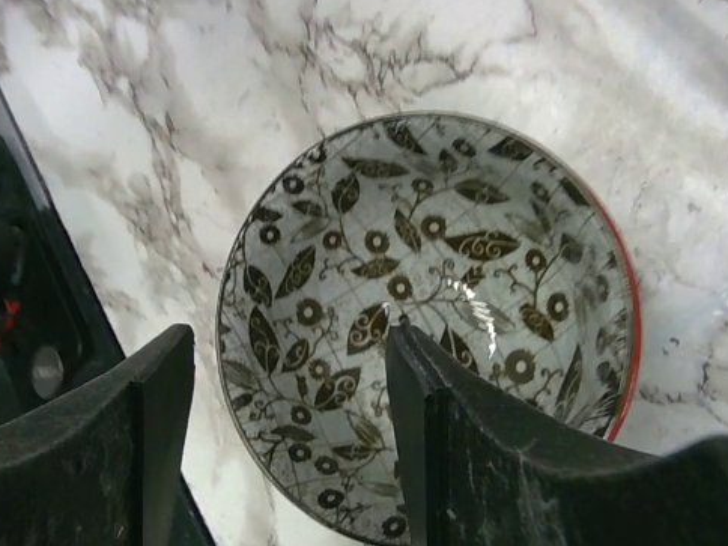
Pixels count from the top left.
gap fingertips the bowl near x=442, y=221	0.076 metres
